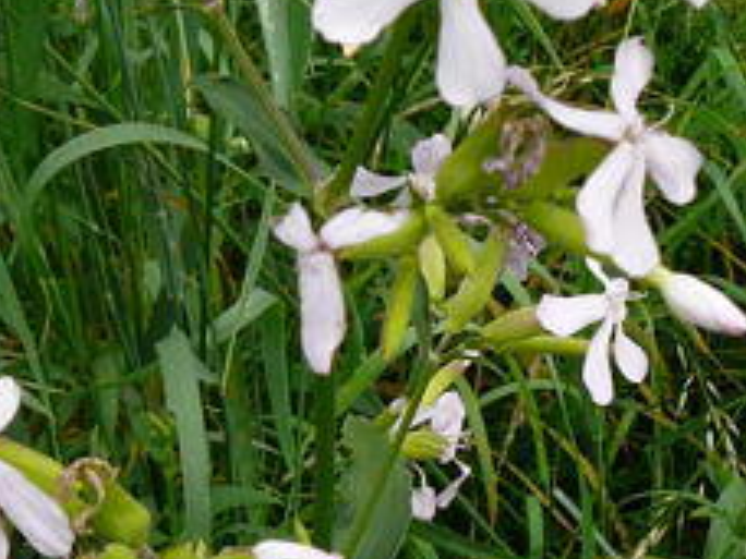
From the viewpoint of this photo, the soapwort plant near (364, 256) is 367 millimetres away.
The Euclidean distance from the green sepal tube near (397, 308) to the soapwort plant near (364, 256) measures 15 millimetres.
